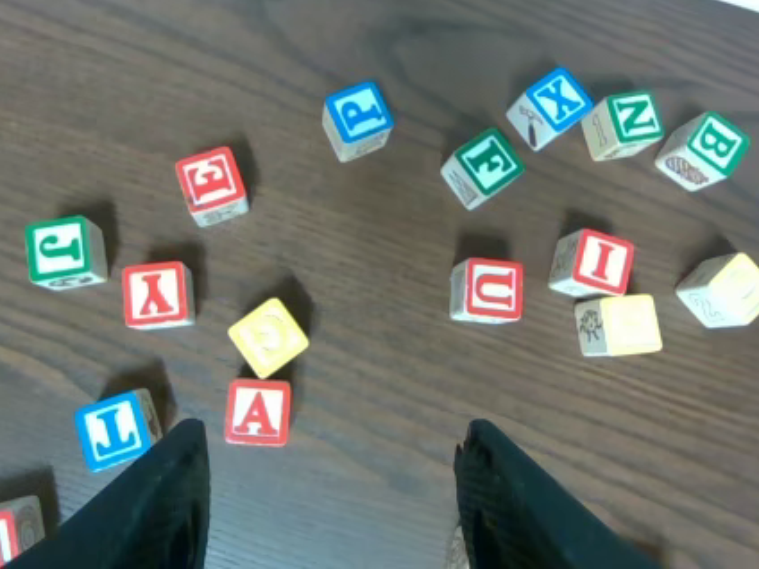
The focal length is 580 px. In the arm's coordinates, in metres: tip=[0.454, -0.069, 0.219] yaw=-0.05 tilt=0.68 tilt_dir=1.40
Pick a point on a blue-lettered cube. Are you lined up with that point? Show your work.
Blue-lettered cube: at (355, 113)
Going straight down, the gripper lands at: (288, 403)
Error right in the image ~ 0.032 m
Error up in the image ~ 0.151 m
Image right, in the arm's axes = (cos(yaw), sin(yaw)) = (cos(-0.05), sin(-0.05)) = (0.999, -0.050)
Image up, in the arm's axes = (-sin(yaw), cos(yaw)) = (0.050, 0.999)
Move = error right * image right + error up * image up = 0.032 * (0.999, -0.050) + 0.151 * (0.050, 0.999) = (0.040, 0.149) m
New position = tip + move = (0.454, -0.069) + (0.040, 0.149) = (0.494, 0.080) m
Distance to move = sqrt(0.040**2 + 0.149**2) = 0.154 m
Lined up (within 0.02 m)? 0.154 >= 0.02, so no
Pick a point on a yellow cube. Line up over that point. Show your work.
Yellow cube: at (267, 335)
Going straight down, the gripper lands at: (288, 403)
Error right in the image ~ -0.012 m
Error up in the image ~ 0.031 m
Image right, in the arm's axes = (cos(yaw), sin(yaw)) = (cos(-0.05), sin(-0.05)) = (0.999, -0.050)
Image up, in the arm's axes = (-sin(yaw), cos(yaw)) = (0.050, 0.999)
Move = error right * image right + error up * image up = -0.012 * (0.999, -0.050) + 0.031 * (0.050, 0.999) = (-0.010, 0.032) m
New position = tip + move = (0.454, -0.069) + (-0.010, 0.032) = (0.444, -0.037) m
Distance to move = sqrt((-0.010)**2 + 0.032**2) = 0.034 m
Lined up before moving (within 0.02 m)? 0.034 >= 0.02, so no
